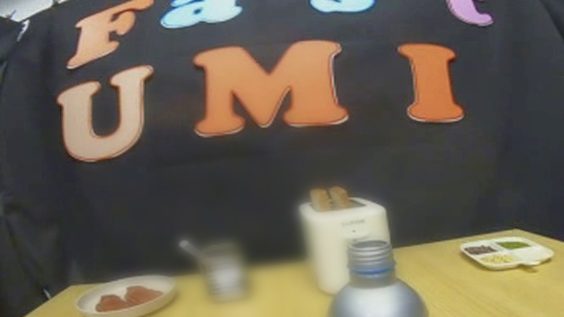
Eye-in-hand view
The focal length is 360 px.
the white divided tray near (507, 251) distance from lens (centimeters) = 50.5
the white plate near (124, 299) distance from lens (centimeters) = 56.3
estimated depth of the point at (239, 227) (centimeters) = 75.6
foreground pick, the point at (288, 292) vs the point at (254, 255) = point at (288, 292)
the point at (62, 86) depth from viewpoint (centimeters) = 81.1
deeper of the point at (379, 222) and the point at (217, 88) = point at (217, 88)
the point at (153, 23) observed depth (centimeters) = 80.0
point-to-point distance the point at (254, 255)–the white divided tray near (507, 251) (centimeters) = 51.8
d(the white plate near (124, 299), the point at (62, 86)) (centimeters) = 65.1
